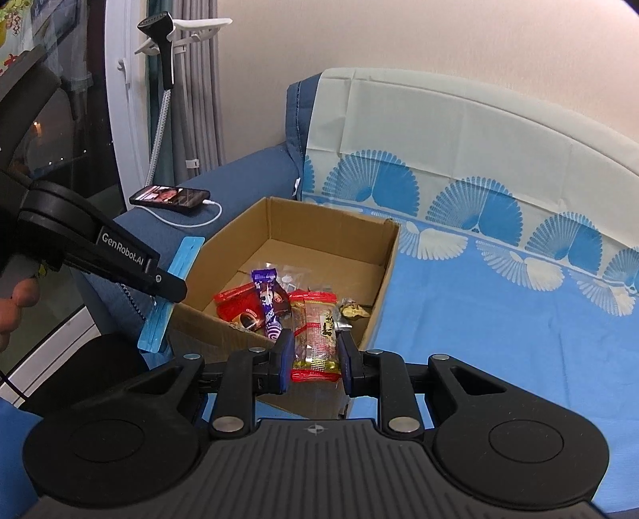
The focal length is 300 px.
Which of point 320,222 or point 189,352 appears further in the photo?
point 320,222

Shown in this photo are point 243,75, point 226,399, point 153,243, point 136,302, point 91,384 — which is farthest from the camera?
point 243,75

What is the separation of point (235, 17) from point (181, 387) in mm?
1256

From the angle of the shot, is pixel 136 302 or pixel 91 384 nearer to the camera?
pixel 91 384

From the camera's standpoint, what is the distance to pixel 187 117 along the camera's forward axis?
0.821 m

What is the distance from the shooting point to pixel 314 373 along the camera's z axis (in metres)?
0.131

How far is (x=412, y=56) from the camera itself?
2.268ft

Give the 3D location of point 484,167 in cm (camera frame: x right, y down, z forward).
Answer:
(42.1, -25.2, 64.1)

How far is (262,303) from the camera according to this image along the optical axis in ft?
1.363

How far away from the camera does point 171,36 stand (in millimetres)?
576

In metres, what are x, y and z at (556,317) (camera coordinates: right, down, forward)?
(0.509, 0.107, 0.482)

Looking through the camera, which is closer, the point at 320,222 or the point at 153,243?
the point at 153,243

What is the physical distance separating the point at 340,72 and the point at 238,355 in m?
0.835

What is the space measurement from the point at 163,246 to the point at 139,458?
0.450 meters

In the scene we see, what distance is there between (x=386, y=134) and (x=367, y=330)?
0.583m

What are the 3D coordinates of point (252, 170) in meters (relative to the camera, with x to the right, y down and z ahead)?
(-0.158, -0.234, 0.687)

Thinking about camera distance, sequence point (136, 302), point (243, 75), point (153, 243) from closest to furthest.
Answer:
point (136, 302), point (153, 243), point (243, 75)

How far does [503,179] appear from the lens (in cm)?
63.1

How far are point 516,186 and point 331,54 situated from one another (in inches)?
27.03

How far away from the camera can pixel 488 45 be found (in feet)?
1.866

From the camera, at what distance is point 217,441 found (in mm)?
50

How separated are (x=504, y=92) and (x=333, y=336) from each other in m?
0.773

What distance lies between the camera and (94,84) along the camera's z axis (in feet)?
2.513
